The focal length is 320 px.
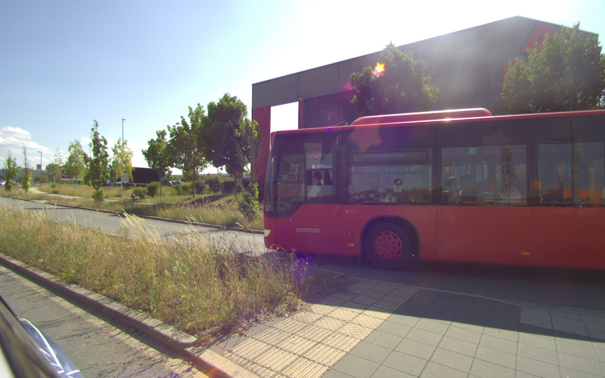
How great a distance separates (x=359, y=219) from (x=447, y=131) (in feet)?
7.30

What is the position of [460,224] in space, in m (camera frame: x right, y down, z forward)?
(2.78, 0.60, 5.59)

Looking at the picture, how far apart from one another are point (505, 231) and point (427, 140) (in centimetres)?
199

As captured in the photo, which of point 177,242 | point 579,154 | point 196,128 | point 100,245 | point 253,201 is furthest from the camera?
point 196,128

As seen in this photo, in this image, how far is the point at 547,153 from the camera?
7.13 metres

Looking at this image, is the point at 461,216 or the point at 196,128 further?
the point at 196,128

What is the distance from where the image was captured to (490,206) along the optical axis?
5498 mm

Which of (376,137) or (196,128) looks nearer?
(376,137)

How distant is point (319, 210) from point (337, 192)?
51 centimetres

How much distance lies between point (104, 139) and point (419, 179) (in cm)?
2424

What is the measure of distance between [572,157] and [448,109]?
11.5 ft

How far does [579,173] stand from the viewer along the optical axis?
6979 mm

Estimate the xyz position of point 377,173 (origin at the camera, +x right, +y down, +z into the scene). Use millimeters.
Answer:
(1432, -294, 6051)

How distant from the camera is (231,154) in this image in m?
24.4

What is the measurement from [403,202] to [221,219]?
10.1 m

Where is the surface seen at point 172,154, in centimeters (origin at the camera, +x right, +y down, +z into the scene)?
(-1140, -293, 2757)

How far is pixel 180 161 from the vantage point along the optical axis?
2719 centimetres

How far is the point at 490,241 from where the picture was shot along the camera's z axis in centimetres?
544

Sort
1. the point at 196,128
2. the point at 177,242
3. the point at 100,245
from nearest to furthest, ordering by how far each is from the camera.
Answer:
the point at 100,245, the point at 177,242, the point at 196,128

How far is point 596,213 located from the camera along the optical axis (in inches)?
200

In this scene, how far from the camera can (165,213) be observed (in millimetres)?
16259

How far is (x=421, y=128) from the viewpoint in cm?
593

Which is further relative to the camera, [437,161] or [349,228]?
[437,161]
